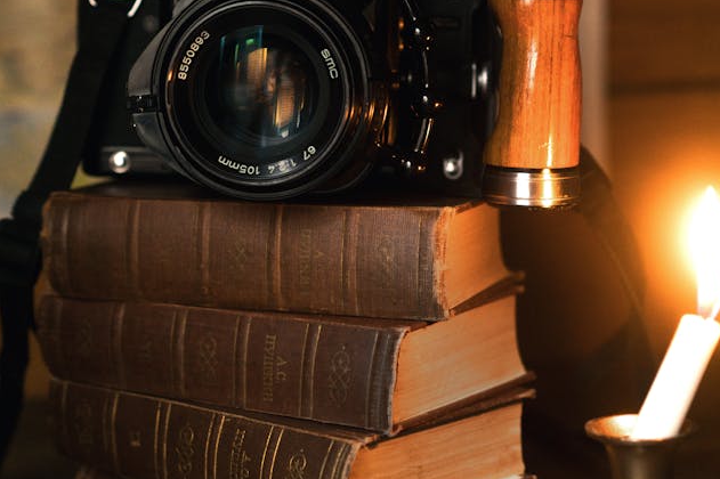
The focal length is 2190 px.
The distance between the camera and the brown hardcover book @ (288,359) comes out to 94.0 centimetres.
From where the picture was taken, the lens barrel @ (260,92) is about 94.3 centimetres away.
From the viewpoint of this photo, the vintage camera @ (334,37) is 91.7 centimetres away.
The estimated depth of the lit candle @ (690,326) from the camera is 84.3 centimetres.
